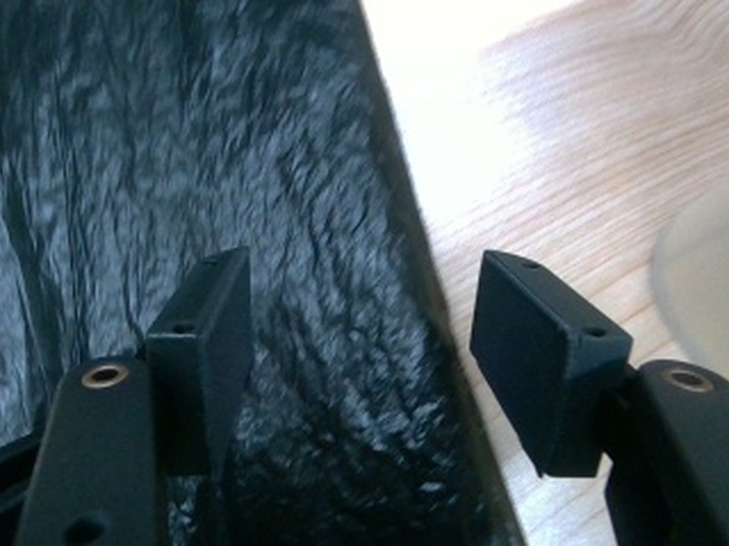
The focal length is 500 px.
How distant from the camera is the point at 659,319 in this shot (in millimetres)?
125

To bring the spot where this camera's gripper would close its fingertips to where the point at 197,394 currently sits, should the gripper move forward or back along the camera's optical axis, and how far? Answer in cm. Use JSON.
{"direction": "back", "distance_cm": 4.6}

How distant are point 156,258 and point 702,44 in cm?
16.5

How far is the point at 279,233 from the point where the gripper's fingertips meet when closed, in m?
0.03

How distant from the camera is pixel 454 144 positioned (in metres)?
0.14

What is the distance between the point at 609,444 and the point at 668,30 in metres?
0.14

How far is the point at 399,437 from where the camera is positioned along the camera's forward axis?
10.5 centimetres

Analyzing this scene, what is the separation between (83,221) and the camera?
113 mm

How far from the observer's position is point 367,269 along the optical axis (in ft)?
0.37

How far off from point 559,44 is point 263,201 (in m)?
0.10

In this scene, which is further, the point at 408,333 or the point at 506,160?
the point at 506,160

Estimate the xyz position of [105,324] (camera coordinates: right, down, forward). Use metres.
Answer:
(-0.059, 0.012, 0.108)

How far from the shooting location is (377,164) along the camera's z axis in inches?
4.75

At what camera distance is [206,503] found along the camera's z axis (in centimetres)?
10.1

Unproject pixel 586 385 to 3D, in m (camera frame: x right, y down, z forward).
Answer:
(0.032, 0.016, 0.075)

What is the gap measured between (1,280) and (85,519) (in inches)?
3.56

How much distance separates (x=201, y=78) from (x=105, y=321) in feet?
0.22

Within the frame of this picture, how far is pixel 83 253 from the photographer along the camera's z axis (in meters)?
0.11

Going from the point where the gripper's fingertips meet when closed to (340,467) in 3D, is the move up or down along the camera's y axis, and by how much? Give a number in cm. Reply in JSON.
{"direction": "down", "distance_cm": 3.3}

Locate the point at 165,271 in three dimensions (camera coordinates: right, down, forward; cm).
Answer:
(-4.7, 0.0, 11.2)

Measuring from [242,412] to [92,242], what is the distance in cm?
5.4

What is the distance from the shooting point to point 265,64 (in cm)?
12.9

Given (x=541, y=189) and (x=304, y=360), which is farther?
(x=541, y=189)

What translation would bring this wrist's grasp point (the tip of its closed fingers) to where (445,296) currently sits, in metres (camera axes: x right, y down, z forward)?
(0.020, -0.002, 0.006)

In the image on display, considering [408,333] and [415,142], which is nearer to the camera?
[408,333]
